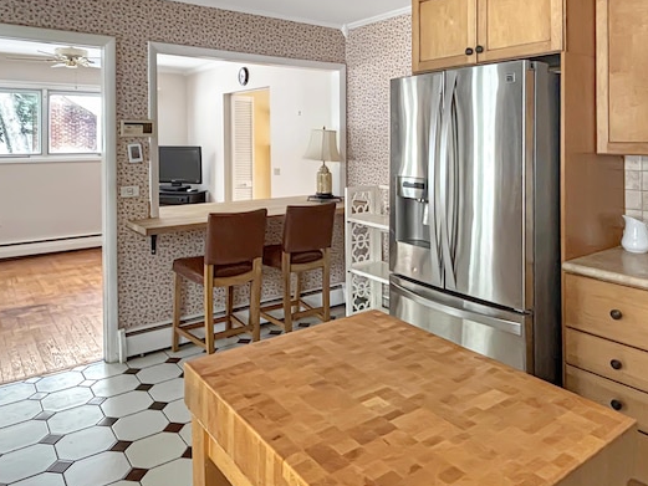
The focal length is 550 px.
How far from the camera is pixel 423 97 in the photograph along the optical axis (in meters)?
2.78

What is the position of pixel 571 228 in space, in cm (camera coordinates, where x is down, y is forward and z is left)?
(-7, 242, -110)

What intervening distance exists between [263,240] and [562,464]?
299 cm

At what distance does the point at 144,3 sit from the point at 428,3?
1940 mm

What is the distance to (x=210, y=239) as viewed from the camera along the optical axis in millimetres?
3506

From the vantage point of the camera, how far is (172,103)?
8300mm

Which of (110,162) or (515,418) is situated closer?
(515,418)

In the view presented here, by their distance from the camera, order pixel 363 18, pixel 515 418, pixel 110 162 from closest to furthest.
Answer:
pixel 515 418
pixel 110 162
pixel 363 18

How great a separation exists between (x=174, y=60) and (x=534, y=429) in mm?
7185

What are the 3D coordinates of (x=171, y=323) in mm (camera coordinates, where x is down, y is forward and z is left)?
(594, 4105, 1121)

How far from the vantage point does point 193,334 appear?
4075mm

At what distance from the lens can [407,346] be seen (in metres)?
1.57

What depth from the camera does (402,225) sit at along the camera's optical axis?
3.04 meters

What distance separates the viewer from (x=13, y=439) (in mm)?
2815

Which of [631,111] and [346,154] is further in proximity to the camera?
[346,154]

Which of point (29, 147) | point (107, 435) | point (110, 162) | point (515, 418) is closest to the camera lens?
point (515, 418)

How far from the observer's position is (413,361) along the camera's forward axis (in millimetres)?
1464

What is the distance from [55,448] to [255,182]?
5064 mm

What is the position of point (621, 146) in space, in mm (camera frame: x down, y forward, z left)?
(-428, 2395, -1312)

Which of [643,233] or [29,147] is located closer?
[643,233]

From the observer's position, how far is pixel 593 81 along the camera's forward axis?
2474 millimetres

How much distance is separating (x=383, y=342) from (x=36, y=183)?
22.9ft

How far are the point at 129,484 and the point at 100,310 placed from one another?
2934mm
